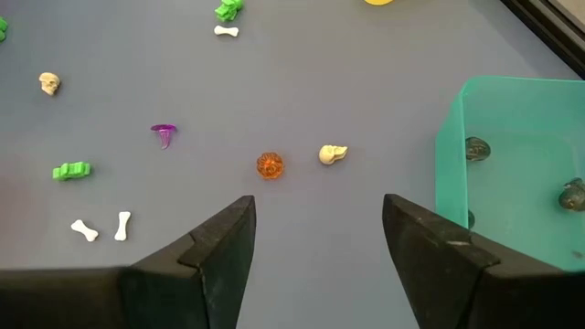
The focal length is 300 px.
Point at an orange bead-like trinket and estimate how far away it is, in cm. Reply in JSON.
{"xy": [270, 164], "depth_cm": 25.8}
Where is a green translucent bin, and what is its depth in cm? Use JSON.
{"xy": [512, 155], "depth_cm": 24.8}
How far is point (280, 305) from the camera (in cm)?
23.2
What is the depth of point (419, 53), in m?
0.288
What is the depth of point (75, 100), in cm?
30.8
